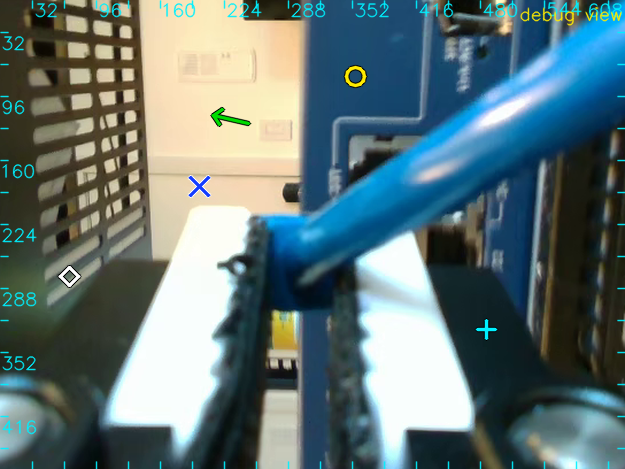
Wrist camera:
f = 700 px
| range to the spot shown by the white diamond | 0.4 meters |
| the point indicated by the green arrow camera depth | 2.5 meters |
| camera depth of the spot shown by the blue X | 2.5 meters |
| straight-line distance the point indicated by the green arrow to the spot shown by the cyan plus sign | 2.5 meters |
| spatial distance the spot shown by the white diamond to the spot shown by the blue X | 2.1 meters |
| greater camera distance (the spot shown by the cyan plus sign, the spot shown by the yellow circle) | The spot shown by the yellow circle |
